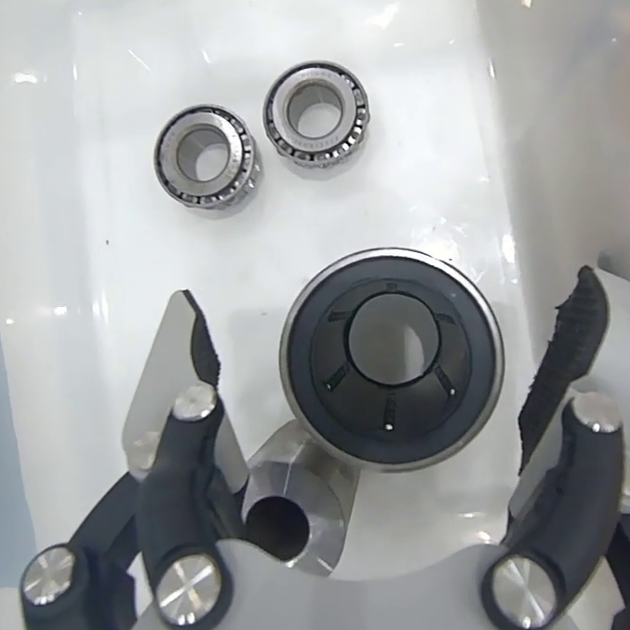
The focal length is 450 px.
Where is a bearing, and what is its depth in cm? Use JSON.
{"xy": [319, 87], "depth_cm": 15.9}
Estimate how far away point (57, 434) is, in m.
0.17
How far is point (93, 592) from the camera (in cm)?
6.6
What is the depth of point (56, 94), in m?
0.18
